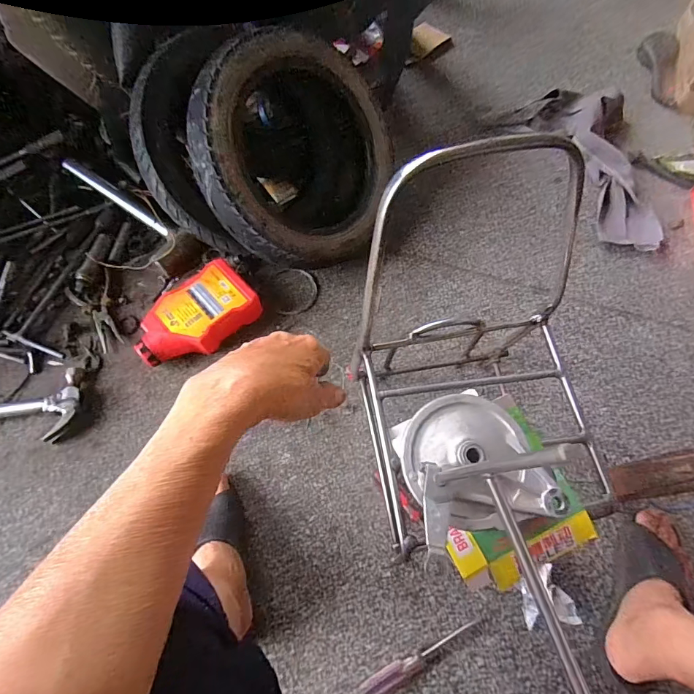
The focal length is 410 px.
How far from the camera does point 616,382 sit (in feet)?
2.42

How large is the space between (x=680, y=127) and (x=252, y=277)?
43.11 inches

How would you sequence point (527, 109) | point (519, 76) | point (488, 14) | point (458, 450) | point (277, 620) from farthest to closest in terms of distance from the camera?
point (488, 14) → point (519, 76) → point (527, 109) → point (277, 620) → point (458, 450)

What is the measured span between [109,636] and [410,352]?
0.63 meters

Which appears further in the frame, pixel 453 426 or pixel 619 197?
pixel 619 197

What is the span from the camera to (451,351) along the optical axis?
74.2 cm

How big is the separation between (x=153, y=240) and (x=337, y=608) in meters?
0.76

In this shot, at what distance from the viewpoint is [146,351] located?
0.70m

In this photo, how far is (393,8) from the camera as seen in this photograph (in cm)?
89.6

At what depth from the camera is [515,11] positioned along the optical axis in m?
1.22

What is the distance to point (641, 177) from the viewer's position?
3.106ft

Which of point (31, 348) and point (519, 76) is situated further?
point (519, 76)

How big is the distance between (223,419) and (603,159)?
42.20 inches

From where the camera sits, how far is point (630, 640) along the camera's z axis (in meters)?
0.50

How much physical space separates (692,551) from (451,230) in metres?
0.68

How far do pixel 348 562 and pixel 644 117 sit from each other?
124.7 cm

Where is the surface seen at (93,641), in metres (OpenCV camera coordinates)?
(-0.098, 0.113, 0.159)

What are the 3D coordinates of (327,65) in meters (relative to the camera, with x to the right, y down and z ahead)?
(-0.034, -0.491, 0.722)

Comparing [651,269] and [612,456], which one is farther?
[651,269]

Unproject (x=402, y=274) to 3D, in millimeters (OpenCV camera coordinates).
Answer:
(109, -144, 819)

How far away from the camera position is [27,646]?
15.3cm

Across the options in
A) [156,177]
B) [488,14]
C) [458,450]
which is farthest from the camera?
[488,14]

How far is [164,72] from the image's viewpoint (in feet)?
2.16
